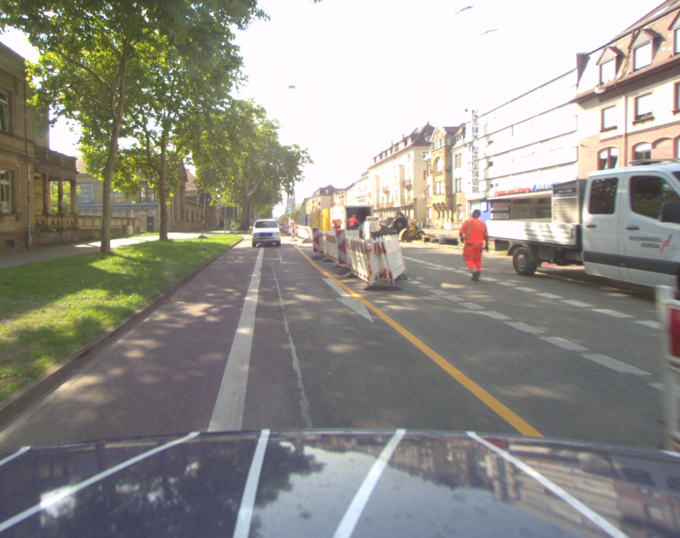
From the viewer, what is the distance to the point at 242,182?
60.3 metres

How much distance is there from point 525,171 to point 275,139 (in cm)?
3614

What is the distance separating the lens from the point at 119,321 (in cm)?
610

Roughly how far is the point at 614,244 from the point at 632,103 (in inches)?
1327

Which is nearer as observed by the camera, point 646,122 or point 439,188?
point 646,122

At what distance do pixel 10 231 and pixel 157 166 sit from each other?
10900 millimetres

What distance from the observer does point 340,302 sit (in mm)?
8316

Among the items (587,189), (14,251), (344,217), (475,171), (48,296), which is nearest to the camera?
(48,296)

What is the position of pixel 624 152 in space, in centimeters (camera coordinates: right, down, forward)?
(2149, -933, 3532)

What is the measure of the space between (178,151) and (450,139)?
4743 centimetres

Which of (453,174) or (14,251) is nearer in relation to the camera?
(14,251)

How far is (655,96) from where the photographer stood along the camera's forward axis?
32489mm

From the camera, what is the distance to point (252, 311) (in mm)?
7643

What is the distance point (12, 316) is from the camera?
592 centimetres

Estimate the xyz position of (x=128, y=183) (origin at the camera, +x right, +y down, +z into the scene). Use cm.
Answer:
(-1572, -618, 2660)

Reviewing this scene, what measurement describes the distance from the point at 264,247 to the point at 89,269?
47.5ft

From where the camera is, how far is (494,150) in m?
52.1

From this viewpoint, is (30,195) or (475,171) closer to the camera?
(30,195)

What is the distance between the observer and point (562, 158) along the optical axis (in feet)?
136

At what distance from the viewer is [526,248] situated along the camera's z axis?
1035cm

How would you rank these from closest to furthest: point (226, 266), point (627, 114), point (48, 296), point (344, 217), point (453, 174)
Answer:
point (48, 296)
point (226, 266)
point (344, 217)
point (627, 114)
point (453, 174)

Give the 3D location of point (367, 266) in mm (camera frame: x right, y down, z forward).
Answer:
(475, -86, 9079)

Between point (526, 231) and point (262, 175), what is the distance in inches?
2453
